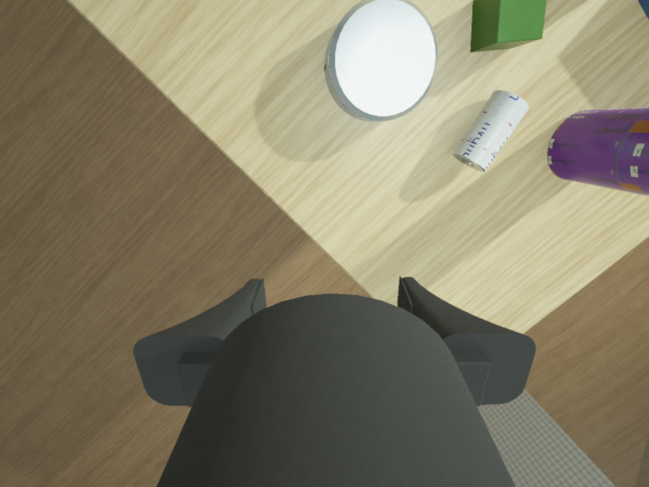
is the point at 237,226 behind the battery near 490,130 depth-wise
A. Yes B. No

A. Yes

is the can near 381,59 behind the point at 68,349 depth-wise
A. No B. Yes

A. No

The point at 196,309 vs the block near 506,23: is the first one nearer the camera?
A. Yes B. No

B. No

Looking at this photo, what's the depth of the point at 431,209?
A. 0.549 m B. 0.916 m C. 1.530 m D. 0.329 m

D. 0.329 m

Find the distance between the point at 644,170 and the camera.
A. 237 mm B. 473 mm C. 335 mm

A. 237 mm

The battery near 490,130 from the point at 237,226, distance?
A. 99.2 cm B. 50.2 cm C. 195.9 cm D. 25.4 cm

A. 99.2 cm

